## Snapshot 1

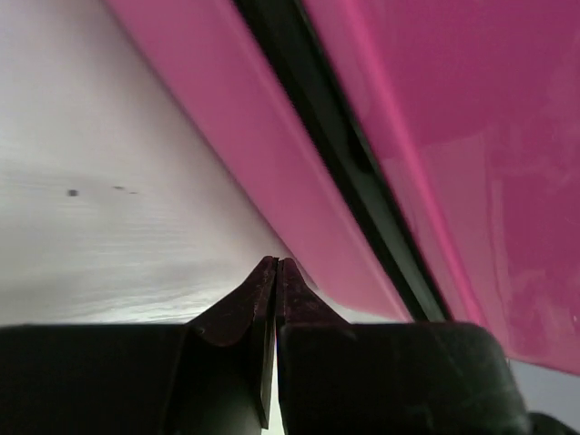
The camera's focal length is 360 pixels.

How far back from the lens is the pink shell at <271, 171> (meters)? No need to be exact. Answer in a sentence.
The z-distance from the camera to the pink shell at <271, 171> is 0.18 m.
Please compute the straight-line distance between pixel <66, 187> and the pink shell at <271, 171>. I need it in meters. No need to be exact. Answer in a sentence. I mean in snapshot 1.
Going straight from pixel <66, 187> to the pink shell at <271, 171> covers 0.10 m.
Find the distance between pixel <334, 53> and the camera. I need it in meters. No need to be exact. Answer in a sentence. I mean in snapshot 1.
The camera is separated from pixel <334, 53> by 0.10 m.
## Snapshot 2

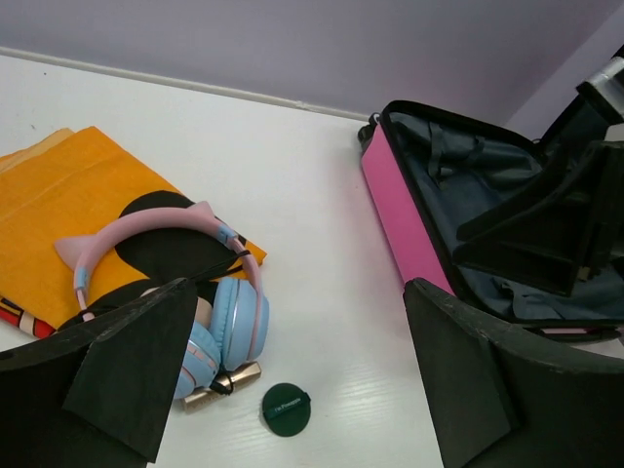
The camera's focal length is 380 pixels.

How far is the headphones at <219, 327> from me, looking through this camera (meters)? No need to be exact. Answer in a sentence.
The headphones at <219, 327> appears at a camera distance of 0.34 m.
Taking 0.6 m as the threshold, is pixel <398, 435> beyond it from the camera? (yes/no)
No.
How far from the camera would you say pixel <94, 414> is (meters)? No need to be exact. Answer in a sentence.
In camera coordinates, pixel <94, 414> has a depth of 0.08 m.
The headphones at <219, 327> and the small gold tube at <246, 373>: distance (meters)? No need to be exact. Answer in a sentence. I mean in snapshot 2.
The actual distance between the headphones at <219, 327> and the small gold tube at <246, 373> is close to 0.07 m.
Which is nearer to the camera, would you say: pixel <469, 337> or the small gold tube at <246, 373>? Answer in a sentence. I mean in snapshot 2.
From the camera's viewpoint, the closer of pixel <469, 337> and the small gold tube at <246, 373> is pixel <469, 337>.
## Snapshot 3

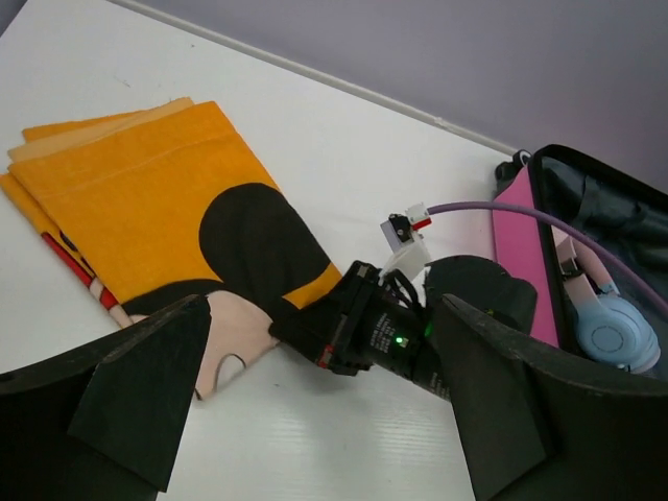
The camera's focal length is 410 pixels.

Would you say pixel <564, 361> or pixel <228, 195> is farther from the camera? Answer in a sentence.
As for pixel <564, 361> and pixel <228, 195>, the farther away is pixel <228, 195>.
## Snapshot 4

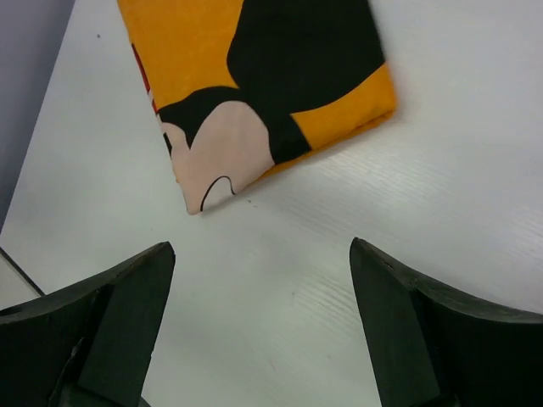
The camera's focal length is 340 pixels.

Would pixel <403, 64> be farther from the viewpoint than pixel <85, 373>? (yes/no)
Yes.
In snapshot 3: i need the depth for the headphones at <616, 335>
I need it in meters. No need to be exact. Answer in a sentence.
In camera coordinates, the headphones at <616, 335> has a depth of 0.49 m.
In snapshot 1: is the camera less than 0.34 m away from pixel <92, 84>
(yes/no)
Yes.
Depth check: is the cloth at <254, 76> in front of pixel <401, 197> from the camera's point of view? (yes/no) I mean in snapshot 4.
No.
